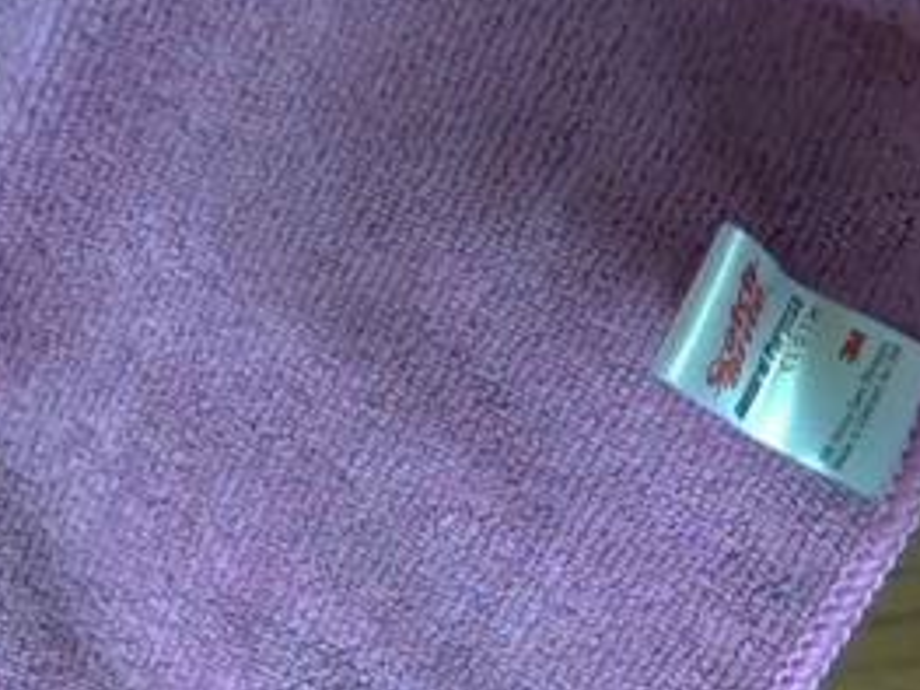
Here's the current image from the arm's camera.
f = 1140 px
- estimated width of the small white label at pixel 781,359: 20 millimeters.
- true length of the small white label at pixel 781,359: 33 millimeters.
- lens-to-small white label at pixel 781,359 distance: 150 millimeters.
